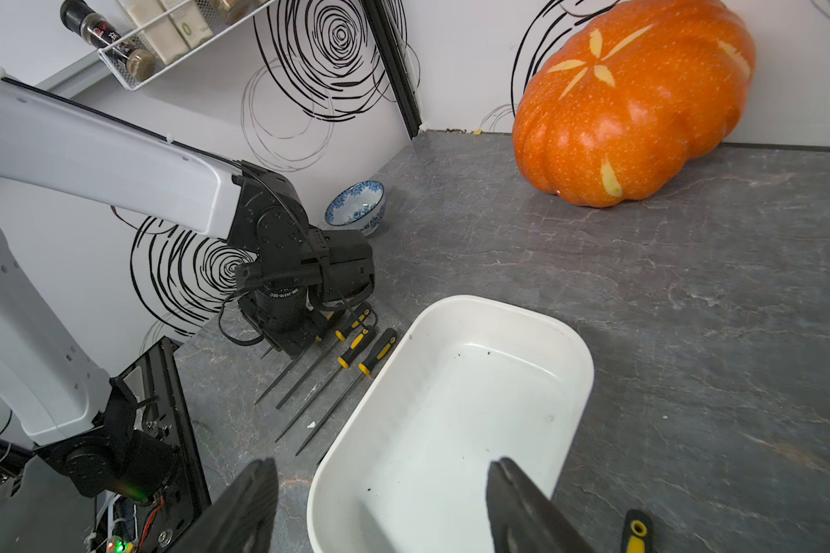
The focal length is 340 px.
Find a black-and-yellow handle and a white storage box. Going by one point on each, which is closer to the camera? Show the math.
Black-and-yellow handle: at (375, 353), depth ≈ 41.3 cm
White storage box: at (479, 389), depth ≈ 34.1 cm
Depths: 34.1 < 41.3
Closer: white storage box
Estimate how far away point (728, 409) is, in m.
0.257
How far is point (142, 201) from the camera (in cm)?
26.2
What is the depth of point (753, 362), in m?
0.268
